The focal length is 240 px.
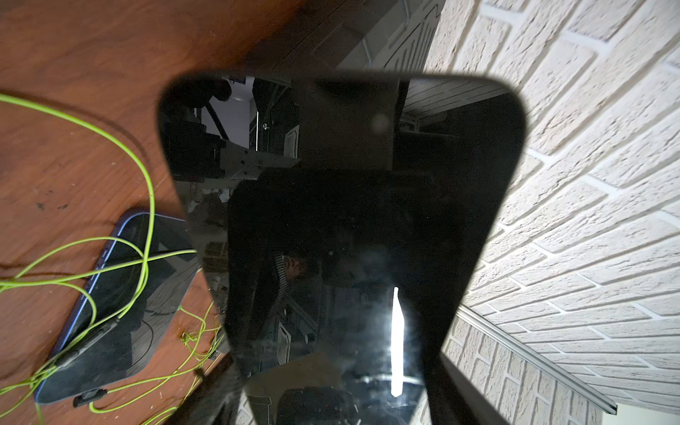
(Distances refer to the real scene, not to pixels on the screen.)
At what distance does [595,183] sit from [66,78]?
22.08 inches

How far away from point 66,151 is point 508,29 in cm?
44.2

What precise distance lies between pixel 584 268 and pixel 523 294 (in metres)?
0.174

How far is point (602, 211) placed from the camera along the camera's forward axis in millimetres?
367

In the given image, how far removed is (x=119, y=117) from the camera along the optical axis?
133 millimetres

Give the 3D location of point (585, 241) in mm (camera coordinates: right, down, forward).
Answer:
(437, 36, 414)

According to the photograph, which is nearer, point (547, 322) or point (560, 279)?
point (560, 279)

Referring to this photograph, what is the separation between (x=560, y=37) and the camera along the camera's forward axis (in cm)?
27.6

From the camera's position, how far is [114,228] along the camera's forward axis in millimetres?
158

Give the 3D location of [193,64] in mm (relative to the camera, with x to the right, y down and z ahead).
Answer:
(-91, -93, 153)

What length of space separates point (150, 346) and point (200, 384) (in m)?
0.214

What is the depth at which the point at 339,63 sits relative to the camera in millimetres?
161

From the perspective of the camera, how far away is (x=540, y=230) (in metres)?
0.451

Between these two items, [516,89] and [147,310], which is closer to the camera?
[147,310]

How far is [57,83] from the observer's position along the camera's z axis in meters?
0.107

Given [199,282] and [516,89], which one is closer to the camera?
[199,282]

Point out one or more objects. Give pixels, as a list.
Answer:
- phone [331, 221]

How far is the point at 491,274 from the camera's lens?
62.2 centimetres
